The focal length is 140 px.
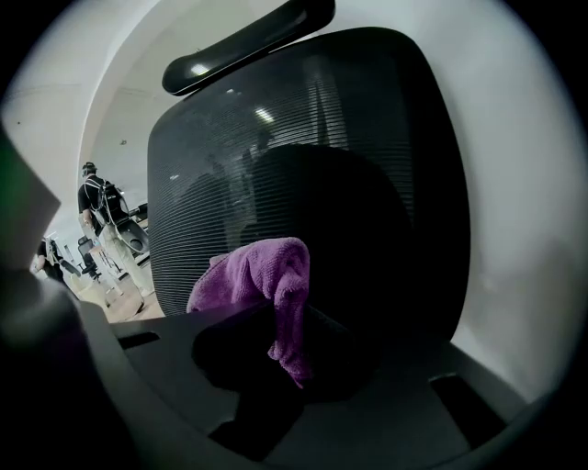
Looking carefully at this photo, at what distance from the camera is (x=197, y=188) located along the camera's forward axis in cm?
17.0

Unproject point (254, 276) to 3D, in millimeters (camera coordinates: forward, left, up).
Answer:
(100, 27, -35)

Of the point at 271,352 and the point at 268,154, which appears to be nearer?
the point at 271,352

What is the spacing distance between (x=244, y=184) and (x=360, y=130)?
136 mm

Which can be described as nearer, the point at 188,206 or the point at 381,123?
the point at 381,123

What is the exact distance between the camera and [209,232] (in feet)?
0.539

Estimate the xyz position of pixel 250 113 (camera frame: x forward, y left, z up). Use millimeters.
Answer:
(151, 55, 157)

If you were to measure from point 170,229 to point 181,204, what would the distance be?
50 millimetres

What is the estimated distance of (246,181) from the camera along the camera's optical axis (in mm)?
148

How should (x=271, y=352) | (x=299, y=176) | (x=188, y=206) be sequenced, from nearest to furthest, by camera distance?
(x=271, y=352), (x=299, y=176), (x=188, y=206)

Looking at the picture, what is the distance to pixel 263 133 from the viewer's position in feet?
0.473

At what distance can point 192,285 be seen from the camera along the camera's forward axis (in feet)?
0.570

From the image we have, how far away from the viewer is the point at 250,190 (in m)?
0.146

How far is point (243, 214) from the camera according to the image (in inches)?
5.90

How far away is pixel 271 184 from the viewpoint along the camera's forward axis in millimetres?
139

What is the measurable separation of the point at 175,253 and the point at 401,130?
13.43 inches

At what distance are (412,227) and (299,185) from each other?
115mm
